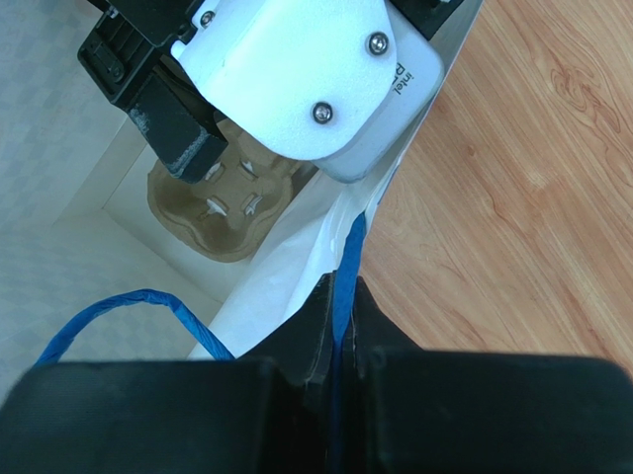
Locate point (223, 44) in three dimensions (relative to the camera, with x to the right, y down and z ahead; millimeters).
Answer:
(-24, -49, 110)

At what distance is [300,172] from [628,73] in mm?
303

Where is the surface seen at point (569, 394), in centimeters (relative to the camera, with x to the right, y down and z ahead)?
(1.9, 1.2, 3.1)

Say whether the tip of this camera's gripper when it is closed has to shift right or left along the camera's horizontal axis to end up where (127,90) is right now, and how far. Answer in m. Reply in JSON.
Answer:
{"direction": "left", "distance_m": 0.083}

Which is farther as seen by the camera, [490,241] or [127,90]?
[490,241]

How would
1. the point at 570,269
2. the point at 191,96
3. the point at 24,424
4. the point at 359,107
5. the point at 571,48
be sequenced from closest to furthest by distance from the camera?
the point at 24,424 < the point at 359,107 < the point at 191,96 < the point at 571,48 < the point at 570,269

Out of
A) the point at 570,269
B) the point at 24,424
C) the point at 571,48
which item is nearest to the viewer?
the point at 24,424

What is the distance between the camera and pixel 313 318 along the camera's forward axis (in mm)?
101

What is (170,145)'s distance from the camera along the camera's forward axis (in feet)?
0.529

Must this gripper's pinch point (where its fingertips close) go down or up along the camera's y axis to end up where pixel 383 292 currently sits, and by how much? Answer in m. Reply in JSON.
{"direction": "down", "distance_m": 0.036}

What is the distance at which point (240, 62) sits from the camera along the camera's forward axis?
10.7cm

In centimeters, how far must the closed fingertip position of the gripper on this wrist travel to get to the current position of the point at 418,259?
25.8

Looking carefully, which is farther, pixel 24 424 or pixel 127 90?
pixel 127 90

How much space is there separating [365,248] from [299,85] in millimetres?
295

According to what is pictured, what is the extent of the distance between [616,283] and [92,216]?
1.617ft

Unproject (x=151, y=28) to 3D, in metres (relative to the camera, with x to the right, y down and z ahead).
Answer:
(-0.053, -0.068, 0.139)

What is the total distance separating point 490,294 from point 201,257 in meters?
0.274

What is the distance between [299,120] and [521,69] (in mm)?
333

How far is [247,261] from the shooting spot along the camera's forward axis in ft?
1.312

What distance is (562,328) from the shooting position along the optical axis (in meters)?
0.393

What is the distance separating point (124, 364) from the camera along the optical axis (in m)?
0.035

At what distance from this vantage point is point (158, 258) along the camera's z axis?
0.413m

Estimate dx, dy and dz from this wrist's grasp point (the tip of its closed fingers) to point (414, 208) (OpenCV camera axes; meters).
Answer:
(0.083, -0.042, 0.236)

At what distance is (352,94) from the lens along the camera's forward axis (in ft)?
0.349

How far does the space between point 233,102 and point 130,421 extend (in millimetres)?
93

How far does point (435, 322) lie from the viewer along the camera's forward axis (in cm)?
39.9

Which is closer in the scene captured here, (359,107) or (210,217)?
(359,107)
